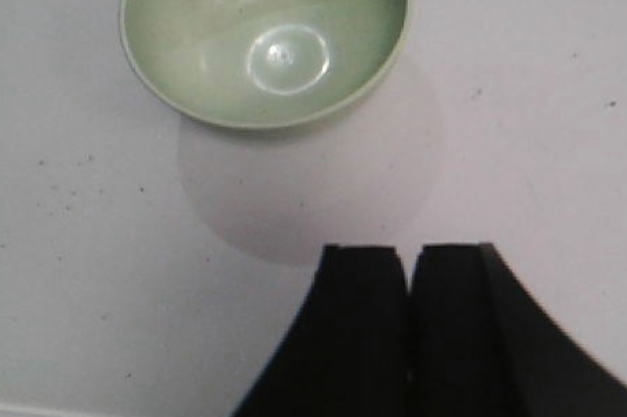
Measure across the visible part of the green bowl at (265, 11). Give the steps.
Actual size ≈ 13.4 cm
Edge pixels: (121, 13), (405, 13)
Apparent size = 405 − 121 = 284 px
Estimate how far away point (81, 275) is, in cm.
31.5
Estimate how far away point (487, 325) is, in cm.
9.3
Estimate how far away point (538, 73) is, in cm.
36.6
